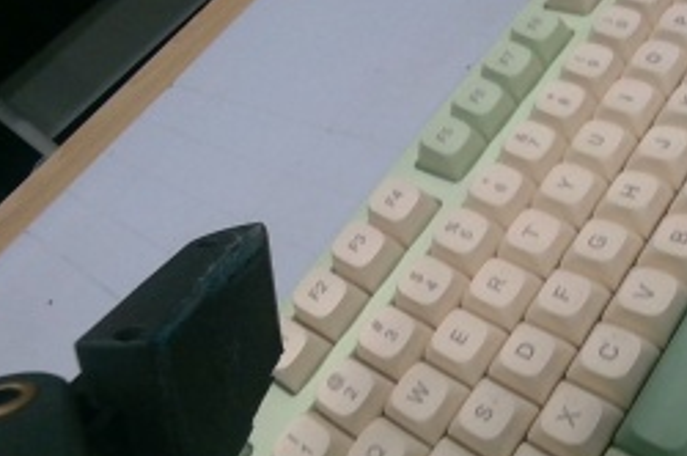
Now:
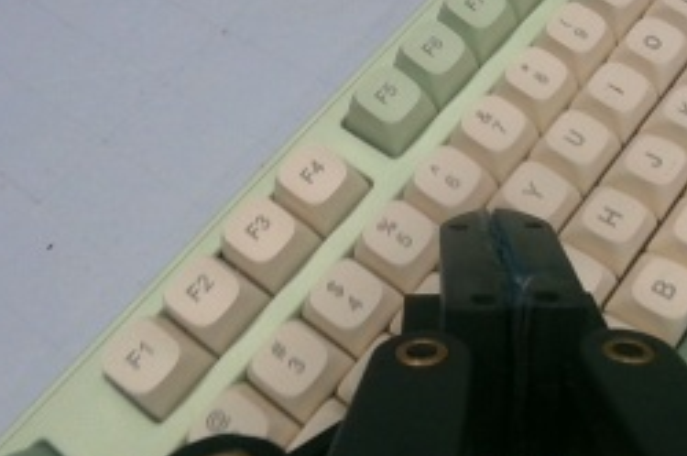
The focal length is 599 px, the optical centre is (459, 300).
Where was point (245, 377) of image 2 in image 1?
[355, 352]
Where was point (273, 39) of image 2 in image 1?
[364, 127]
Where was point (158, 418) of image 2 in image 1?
[293, 392]
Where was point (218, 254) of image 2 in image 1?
[331, 266]
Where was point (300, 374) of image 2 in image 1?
[395, 341]
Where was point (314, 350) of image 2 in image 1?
[404, 322]
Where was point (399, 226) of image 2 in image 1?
[462, 225]
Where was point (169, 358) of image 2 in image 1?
[297, 344]
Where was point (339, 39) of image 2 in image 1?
[414, 117]
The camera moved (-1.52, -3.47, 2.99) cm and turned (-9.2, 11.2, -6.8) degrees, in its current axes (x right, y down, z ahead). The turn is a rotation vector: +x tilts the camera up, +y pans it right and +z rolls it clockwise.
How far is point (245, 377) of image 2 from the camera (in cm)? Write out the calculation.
In image 1: (355, 352)
Lens distortion: small
Without the rotation = (355, 352) rotated by (9.2, -11.2, 6.8) degrees = (228, 235)
Shift in y = 235 - 377 = -142 px
Pixels from centre = 235 - 300 = -65 px
Depth = (focal length * move down - pixels from centre * move ahead) / shift = (599 * (-3.47) - (-65) * 2.99) / (-142) = (-2078.53 - (-194.35)) / (-142) = -1884.18 / (-142) = 13.3 cm
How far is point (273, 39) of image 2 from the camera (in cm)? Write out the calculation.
In image 1: (364, 127)
Lens distortion: small
Without the rotation = (364, 127) rotated by (9.2, -11.2, 6.8) degrees = (258, -15)
Shift in y = -15 - 39 = -54 px
Pixels from centre = -15 - 300 = -315 px
Depth = (focal length * move down - pixels from centre * move ahead) / shift = (599 * (-3.47) - (-315) * 2.99) / (-54) = (-2078.53 - (-941.85)) / (-54) = -1136.68 / (-54) = 21.0 cm
